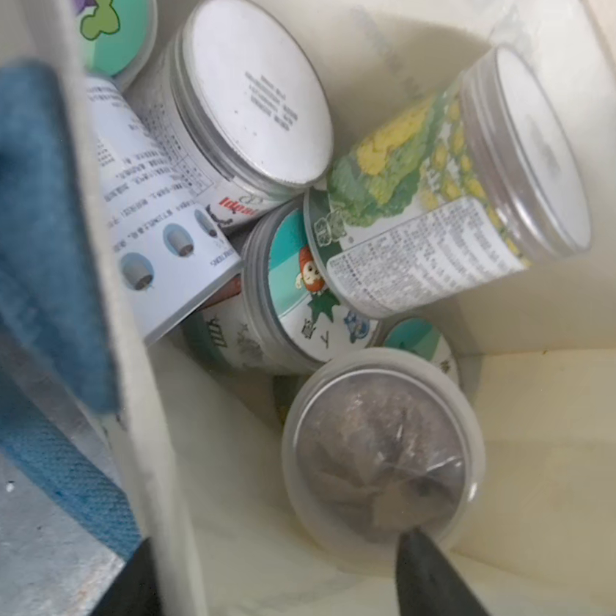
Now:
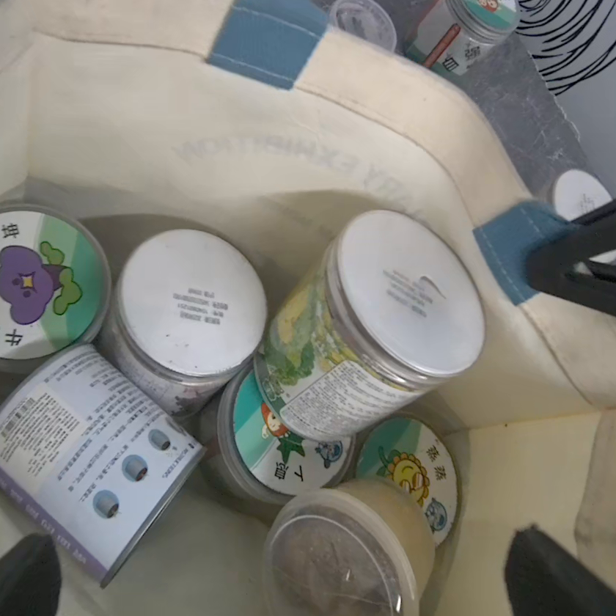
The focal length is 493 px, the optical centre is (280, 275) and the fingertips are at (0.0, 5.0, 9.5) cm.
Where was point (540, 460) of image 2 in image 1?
[604, 386]
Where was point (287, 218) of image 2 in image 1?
[376, 52]
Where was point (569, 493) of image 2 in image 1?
out of view
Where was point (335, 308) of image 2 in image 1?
[478, 127]
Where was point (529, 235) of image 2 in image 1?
out of view
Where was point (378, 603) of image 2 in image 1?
[446, 483]
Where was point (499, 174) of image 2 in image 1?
out of view
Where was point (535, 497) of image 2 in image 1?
[595, 418]
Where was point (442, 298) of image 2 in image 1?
[562, 174]
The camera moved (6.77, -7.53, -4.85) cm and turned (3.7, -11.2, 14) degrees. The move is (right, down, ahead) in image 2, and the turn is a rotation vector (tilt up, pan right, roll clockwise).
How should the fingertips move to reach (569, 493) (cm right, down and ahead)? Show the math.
Same point in image 1: out of view, so can't triangulate
Depth by eye ≈ 23.0 cm
Right of the camera ≈ 13.5 cm
Down from the camera ≈ 9.5 cm
Offset = (right, down, depth) − fingertips = (13.5, 9.5, 23.0) − (0.0, 5.0, 9.5) = (13.5, 4.5, 13.5) cm
Between the fingers? no
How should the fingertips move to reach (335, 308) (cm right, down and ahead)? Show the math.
Same point in image 1: (478, 127)
Lens distortion: small
Corrected for the turn = (478, 127) rotated by (-3.7, 11.2, -14) degrees = (551, 90)
Parallax in y = 90 − 308 = -218 px
Pixels from centre = 90 − 275 = -185 px
Depth = (focal length × move down − pixels from centre × move ahead) / parallax = (493 × (-7.53) − (-185) × (-4.85)) / (-218) = (-3712.29 − 897.25) / (-218) = -4609.54 / (-218) = 21.1 cm
Right of the camera = (x − centre x) × depth / focal length = (335 − 280) × 21.1 / 493 = 2.4 cm
Down from the camera = (y − centre y) × depth / focal length = (308 − 275) × 21.1 / 493 = 1.4 cm
Offset = (right, down, depth) − fingertips = (2.4, 1.4, 21.1) − (0.0, 5.0, 9.5) = (2.4, -3.6, 11.6) cm
Between the fingers? no
